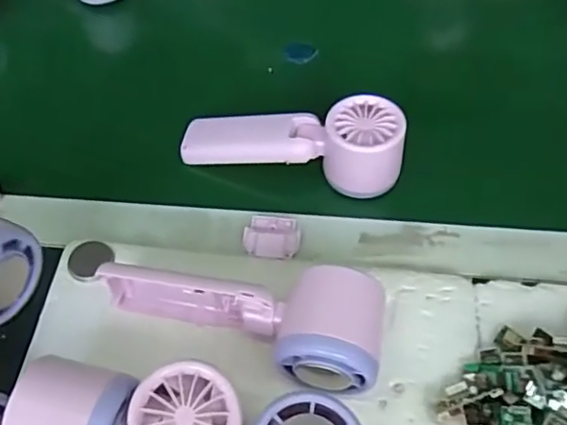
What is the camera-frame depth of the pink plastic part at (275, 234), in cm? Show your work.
Edge pixels: (242, 237), (300, 237)
Real span parallel to the image plane ≈ 4.1 cm
Span in the image = 300 - 242 = 58 px
Focal length ≈ 600 px
Distance from the camera = focal length × real span / span in the image = 600 × 4.1 / 58 = 42.4 cm
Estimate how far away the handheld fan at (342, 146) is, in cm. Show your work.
Edge pixels: (189, 123), (401, 166)
Real span parallel to the image plane ≈ 16.5 cm
Span in the image = √((401 - 189)² + (166 - 123)²) = 216 px
Distance from the camera = focal length × real span / span in the image = 600 × 16.5 / 216 = 45.8 cm
